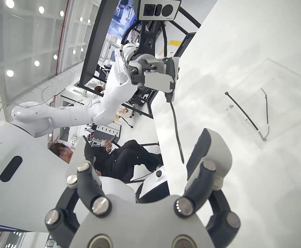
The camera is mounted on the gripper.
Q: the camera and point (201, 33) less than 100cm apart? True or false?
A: true
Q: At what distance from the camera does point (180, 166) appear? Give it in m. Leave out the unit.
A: 0.303
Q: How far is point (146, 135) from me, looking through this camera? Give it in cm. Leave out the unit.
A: 141.4
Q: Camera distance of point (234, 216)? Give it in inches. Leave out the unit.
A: 2.4
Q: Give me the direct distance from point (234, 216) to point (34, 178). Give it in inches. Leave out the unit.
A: 16.6
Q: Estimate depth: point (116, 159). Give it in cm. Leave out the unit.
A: 103.1
